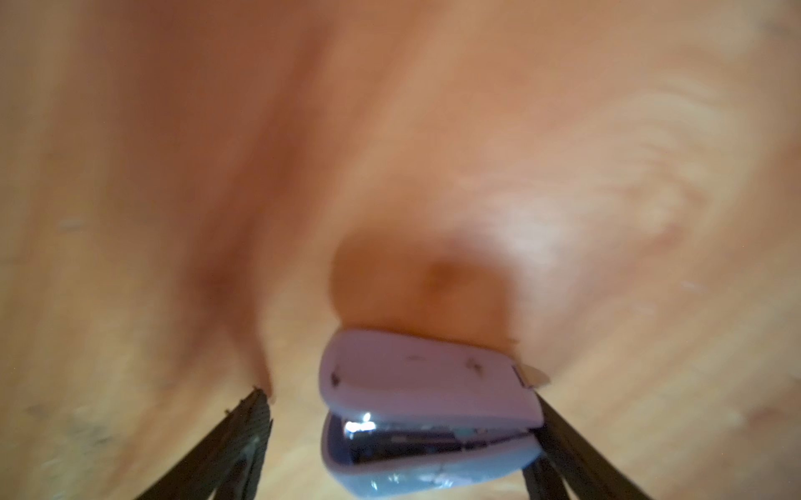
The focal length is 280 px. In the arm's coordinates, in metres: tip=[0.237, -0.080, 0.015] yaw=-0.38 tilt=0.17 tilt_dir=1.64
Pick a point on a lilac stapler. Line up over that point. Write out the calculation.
Lilac stapler: pixel (424, 380)
Spot straight below the gripper: (388, 401)
Error right in the picture ≈ 0.011 m
Error up in the picture ≈ 0.019 m
Picture right, in the arm's axes = (cos(yaw), sin(yaw)) = (cos(-0.38), sin(-0.38)) = (0.929, -0.371)
Picture up, in the arm's axes = (-sin(yaw), cos(yaw)) = (0.371, 0.929)
Move = error right * picture right + error up * picture up = 0.011 * (0.929, -0.371) + 0.019 * (0.371, 0.929) = (0.017, 0.014) m
New position = tip + move = (0.237, -0.080) + (0.017, 0.014) = (0.254, -0.066) m
Distance to move = sqrt(0.017^2 + 0.014^2) = 0.022 m
Lined up already (within 0.02 m)? 0.022 >= 0.02, so no
